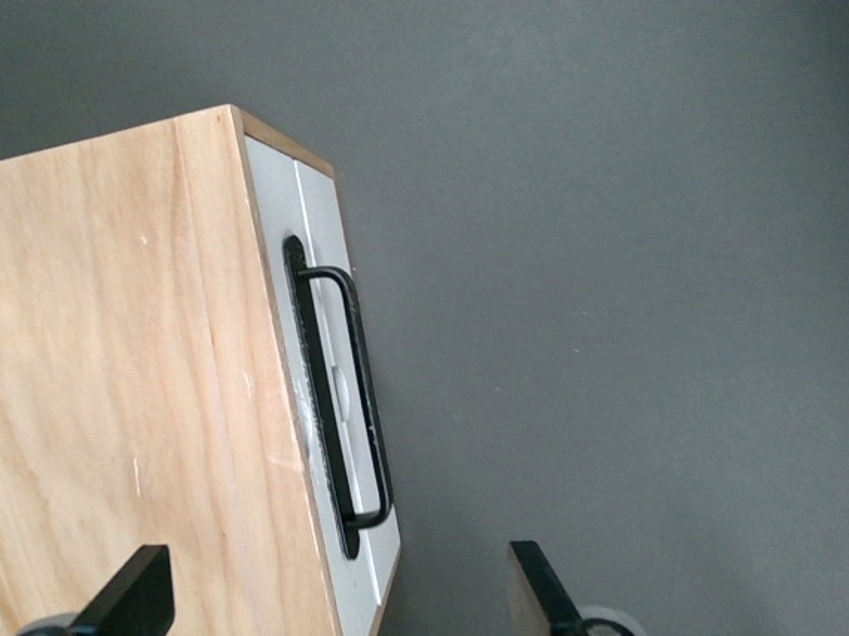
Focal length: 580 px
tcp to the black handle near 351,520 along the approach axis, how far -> 0.196 meters
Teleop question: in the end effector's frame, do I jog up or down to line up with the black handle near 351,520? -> down
